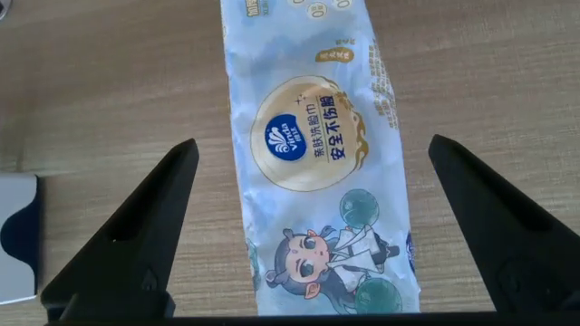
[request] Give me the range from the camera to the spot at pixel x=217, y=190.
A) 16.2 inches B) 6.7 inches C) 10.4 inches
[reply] C) 10.4 inches
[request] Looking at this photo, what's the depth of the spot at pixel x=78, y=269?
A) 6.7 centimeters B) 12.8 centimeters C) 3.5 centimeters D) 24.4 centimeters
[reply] A) 6.7 centimeters
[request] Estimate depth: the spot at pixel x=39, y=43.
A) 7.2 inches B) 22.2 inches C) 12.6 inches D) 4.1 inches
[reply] C) 12.6 inches
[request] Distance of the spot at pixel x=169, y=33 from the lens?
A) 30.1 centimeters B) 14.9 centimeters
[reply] A) 30.1 centimeters
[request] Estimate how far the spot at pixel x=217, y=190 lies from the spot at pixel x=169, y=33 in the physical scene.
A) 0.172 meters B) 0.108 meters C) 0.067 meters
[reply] A) 0.172 meters
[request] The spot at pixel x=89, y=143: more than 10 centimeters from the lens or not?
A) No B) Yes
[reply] B) Yes
